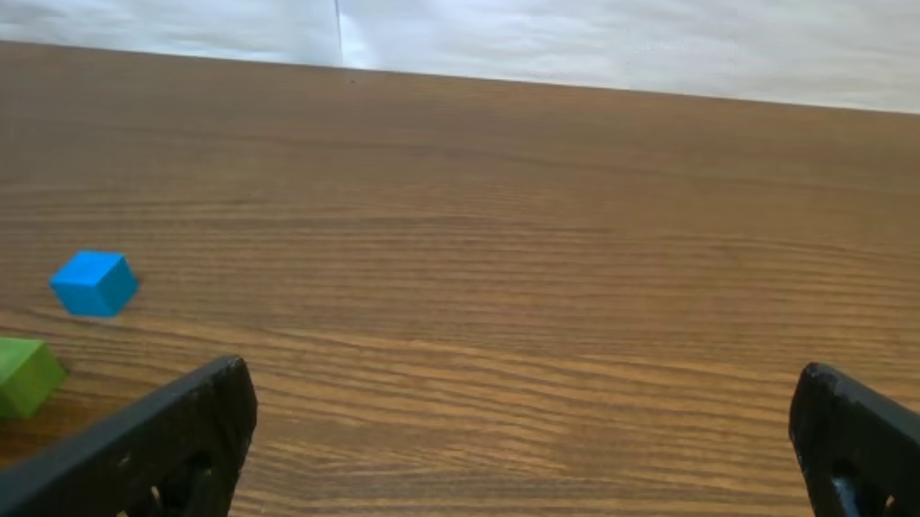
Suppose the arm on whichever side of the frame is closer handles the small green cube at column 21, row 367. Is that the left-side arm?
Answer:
yes
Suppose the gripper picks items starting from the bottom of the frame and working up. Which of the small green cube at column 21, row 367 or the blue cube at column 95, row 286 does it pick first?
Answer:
the small green cube
